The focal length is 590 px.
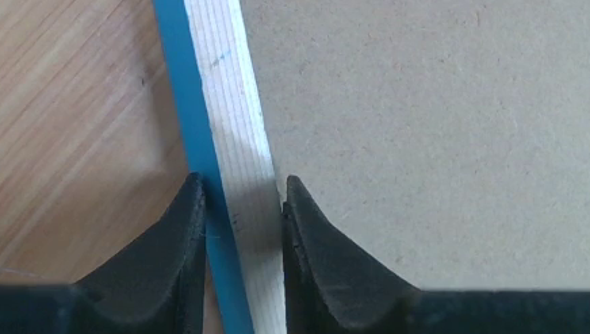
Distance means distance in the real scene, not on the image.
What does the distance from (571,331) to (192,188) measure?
0.102 meters

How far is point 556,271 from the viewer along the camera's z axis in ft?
0.717

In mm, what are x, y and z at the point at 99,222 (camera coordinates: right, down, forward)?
(-48, 13, 140)

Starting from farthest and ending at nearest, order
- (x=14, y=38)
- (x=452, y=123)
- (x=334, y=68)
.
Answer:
(x=452, y=123) > (x=334, y=68) > (x=14, y=38)

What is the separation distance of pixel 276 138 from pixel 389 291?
0.264 feet

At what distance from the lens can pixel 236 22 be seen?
0.450ft

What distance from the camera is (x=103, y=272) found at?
8.6 cm

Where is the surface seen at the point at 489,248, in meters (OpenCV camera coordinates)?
(0.063, 0.026, 0.201)

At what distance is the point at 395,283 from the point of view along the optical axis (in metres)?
0.084

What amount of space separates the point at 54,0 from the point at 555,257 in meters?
0.186

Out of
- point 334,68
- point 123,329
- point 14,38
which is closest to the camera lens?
point 123,329

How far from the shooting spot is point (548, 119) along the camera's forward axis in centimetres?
21.3

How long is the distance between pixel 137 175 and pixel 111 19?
1.53 inches

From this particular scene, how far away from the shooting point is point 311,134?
0.532 feet

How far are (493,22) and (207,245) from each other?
14.1 centimetres

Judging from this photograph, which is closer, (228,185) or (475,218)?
(228,185)

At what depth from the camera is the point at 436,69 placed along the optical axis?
185mm

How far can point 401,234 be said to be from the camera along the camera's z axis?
0.181 meters

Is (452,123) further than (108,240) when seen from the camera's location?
Yes

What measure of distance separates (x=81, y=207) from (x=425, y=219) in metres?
0.103

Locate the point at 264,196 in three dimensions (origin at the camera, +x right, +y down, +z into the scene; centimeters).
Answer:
(-0.8, 0.7, 14.5)

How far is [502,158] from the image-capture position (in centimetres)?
20.2

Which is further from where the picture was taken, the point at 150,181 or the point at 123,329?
the point at 150,181
